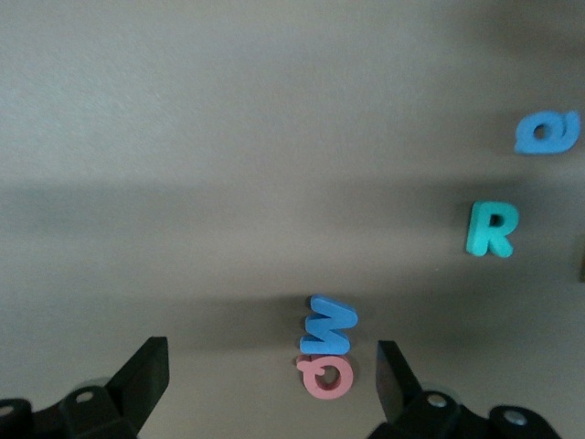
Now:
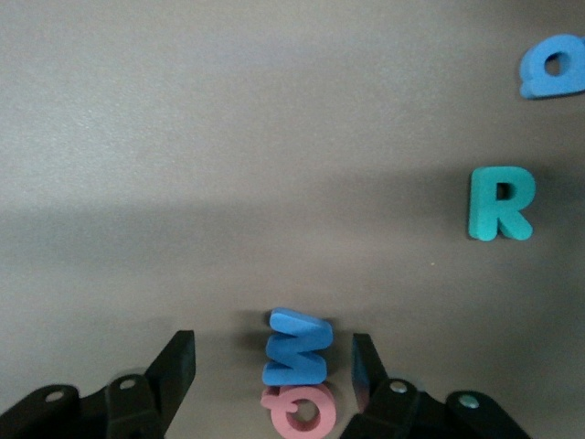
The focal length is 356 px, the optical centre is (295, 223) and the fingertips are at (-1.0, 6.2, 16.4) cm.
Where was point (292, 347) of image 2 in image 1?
[326, 325]
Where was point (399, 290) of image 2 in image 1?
[410, 287]
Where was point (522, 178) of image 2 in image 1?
[510, 212]
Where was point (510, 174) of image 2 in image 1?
[501, 208]
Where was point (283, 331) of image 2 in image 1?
[321, 312]
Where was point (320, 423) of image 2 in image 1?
[340, 385]
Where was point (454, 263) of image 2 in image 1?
[454, 271]
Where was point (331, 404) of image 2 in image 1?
[350, 370]
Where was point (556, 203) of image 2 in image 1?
[531, 232]
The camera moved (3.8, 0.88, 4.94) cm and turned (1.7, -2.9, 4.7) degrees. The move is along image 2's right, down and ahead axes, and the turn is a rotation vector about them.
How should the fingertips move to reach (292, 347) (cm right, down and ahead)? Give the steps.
Same point in image 1: (326, 325)
Lens distortion: small
With the camera's turn undone = (326, 325) rotated by (-1.7, 2.9, -4.7) degrees = (353, 334)
Shift in x = 353 − 292 = 61 px
Pixels from centre = 353 − 295 = 58 px
Depth = (focal length × move right − pixels from centre × move ahead) / shift = (356 × 3.8 − 58 × 4.94) / 61 = (1352.8 − 286.52) / 61 = 1066.28 / 61 = 17.5 cm
Right of the camera = (x − centre x) × depth / focal length = (292 − 295) × 17.5 / 356 = -0.1 cm
Down from the camera = (y − centre y) × depth / focal length = (347 − 223) × 17.5 / 356 = 6.1 cm
From the fingertips = (right, down, depth) − fingertips = (-0.1, 6.1, 17.5) − (-1.0, 6.2, 16.4) = (0.9, -0.1, 1.1) cm
If I closed now, would that point be between the fingertips? maybe
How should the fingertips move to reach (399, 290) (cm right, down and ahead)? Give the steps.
Same point in image 1: (410, 287)
Lens distortion: small
With the camera's turn undone = (410, 287) rotated by (-1.7, 2.9, -4.7) degrees = (436, 289)
Shift in x = 436 − 399 = 37 px
Pixels from centre = 436 − 295 = 141 px
Depth = (focal length × move right − pixels from centre × move ahead) / shift = (356 × 3.8 − 141 × 4.94) / 37 = (1352.8 − 696.54) / 37 = 656.26 / 37 = 17.7 cm
Right of the camera = (x − centre x) × depth / focal length = (399 − 295) × 17.7 / 356 = 5.2 cm
Down from the camera = (y − centre y) × depth / focal length = (290 − 223) × 17.7 / 356 = 3.3 cm
From the fingertips = (right, down, depth) − fingertips = (5.2, 3.3, 17.7) − (-1.0, 6.2, 16.4) = (6.2, -2.9, 1.3) cm
If I closed now, would that point be between the fingertips? no
